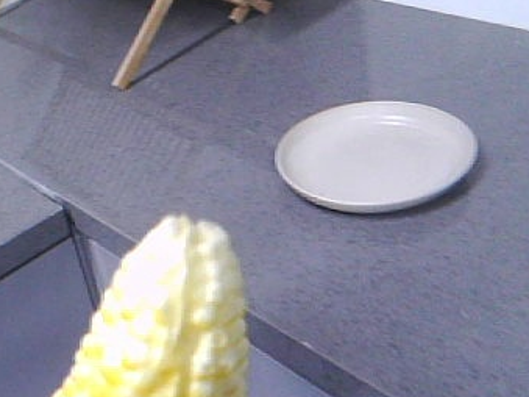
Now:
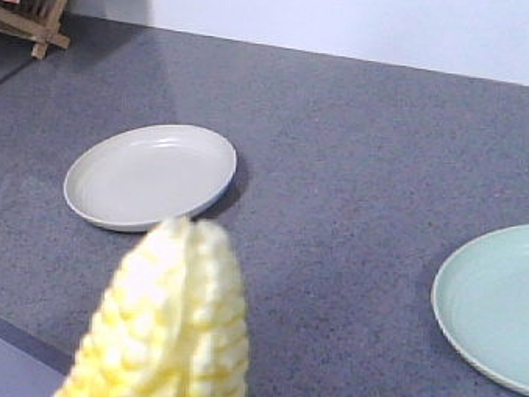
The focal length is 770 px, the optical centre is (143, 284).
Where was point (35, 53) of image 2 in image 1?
[233, 17]
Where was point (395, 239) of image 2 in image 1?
out of view
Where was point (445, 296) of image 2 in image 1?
out of view
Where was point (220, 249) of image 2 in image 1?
moved
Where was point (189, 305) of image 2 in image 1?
moved
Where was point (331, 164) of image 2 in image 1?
out of view
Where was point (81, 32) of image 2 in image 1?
out of view
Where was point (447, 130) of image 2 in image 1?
out of view
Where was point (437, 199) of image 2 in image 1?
out of view
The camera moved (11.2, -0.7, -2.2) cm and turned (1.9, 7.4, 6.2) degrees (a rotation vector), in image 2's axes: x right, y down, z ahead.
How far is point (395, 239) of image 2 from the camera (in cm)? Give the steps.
Same point in image 1: out of view, so can't triangulate
Estimated depth ≈ 73.3 cm
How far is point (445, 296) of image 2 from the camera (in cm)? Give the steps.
Same point in image 1: out of view, so can't triangulate
Estimated depth ≈ 65.6 cm
